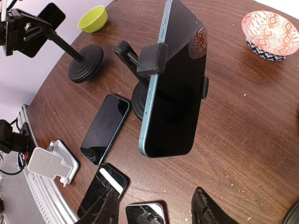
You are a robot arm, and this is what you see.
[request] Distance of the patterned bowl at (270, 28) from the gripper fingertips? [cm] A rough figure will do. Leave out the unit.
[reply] 36
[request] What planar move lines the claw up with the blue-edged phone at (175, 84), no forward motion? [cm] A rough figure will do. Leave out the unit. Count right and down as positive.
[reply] (+2, -6)
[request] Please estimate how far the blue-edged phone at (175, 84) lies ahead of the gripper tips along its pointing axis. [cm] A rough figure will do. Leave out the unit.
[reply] 7
